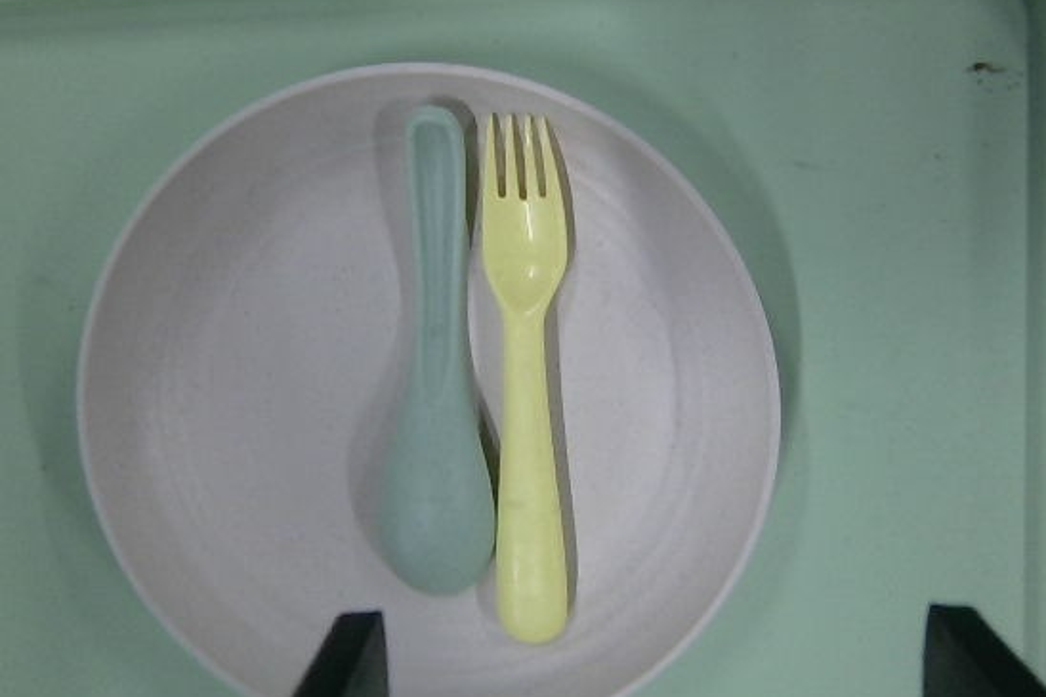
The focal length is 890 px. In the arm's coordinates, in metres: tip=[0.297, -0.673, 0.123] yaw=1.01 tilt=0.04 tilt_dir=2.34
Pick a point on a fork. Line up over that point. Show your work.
Fork: pixel (523, 197)
Where the gripper would land: (619, 467)
Offset right in the image ≈ -0.027 m
Offset up in the image ≈ 0.085 m
Image right, in the arm's axes = (cos(yaw), sin(yaw)) = (cos(1.01), sin(1.01)) = (0.532, 0.847)
Image up, in the arm's axes = (-sin(yaw), cos(yaw)) = (-0.847, 0.532)
Move = offset right × image right + offset up × image up = -0.027 × (0.532, 0.847) + 0.085 × (-0.847, 0.532) = (-0.086, 0.022) m
New position = tip + move = (0.297, -0.673) + (-0.086, 0.022) = (0.211, -0.651) m
Length of the move = √((-0.086)² + 0.022²) = 0.089 m
Already lined up (within 0.02 m)? 0.089 ≥ 0.02, so no
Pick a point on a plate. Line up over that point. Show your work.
Plate: pixel (247, 335)
Where the gripper would land: (619, 467)
Offset right in the image ≈ -0.112 m
Offset up in the image ≈ 0.045 m
Image right, in the arm's axes = (cos(yaw), sin(yaw)) = (cos(1.01), sin(1.01)) = (0.532, 0.847)
Image up, in the arm's axes = (-sin(yaw), cos(yaw)) = (-0.847, 0.532)
Move = offset right × image right + offset up × image up = -0.112 × (0.532, 0.847) + 0.045 × (-0.847, 0.532) = (-0.098, -0.071) m
New position = tip + move = (0.297, -0.673) + (-0.098, -0.071) = (0.199, -0.744) m
Length of the move = √((-0.098)² + (-0.071)²) = 0.121 m
Already lined up (within 0.02 m)? 0.121 ≥ 0.02, so no
